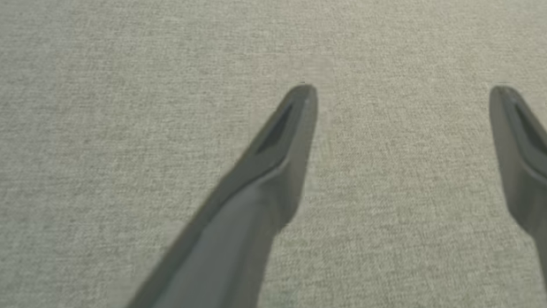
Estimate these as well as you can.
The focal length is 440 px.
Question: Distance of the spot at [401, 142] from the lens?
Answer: 203 mm.

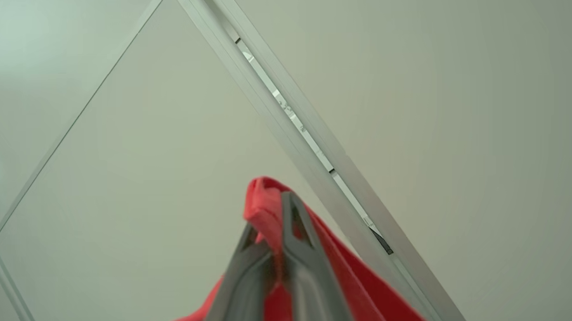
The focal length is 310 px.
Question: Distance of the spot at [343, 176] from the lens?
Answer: 504 mm.

